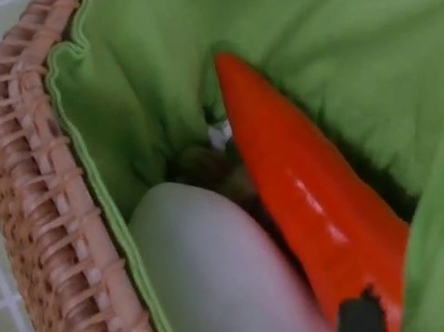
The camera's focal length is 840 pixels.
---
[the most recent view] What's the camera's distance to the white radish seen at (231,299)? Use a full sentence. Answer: The white radish seen at (231,299) lies at roughly 9.7 inches from the camera.
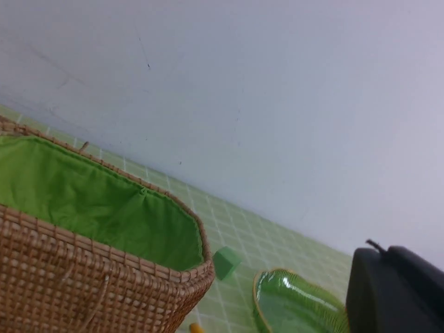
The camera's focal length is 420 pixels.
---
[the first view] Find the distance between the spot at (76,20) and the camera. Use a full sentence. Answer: The spot at (76,20) sits 8.9 inches from the camera.
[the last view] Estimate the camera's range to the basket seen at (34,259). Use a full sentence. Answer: From where the picture was taken, the basket seen at (34,259) is about 12.2 inches away.
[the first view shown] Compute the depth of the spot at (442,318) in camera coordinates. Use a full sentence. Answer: The z-distance from the camera to the spot at (442,318) is 3.5 inches.
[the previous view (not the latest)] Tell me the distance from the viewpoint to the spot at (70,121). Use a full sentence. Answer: Along the camera's viewing axis, the spot at (70,121) is 8.9 inches out.
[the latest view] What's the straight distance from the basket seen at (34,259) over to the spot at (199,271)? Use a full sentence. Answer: The straight-line distance between the basket seen at (34,259) and the spot at (199,271) is 5.7 inches.
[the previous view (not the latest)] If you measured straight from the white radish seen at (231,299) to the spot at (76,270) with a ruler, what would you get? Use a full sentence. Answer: Between the white radish seen at (231,299) and the spot at (76,270), the distance is 2.7 inches.
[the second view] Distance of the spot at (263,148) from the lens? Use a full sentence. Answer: The camera sees the spot at (263,148) at a depth of 34.6 inches.
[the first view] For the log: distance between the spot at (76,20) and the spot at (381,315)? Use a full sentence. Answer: The spot at (76,20) and the spot at (381,315) sit about 5.8 inches from each other.
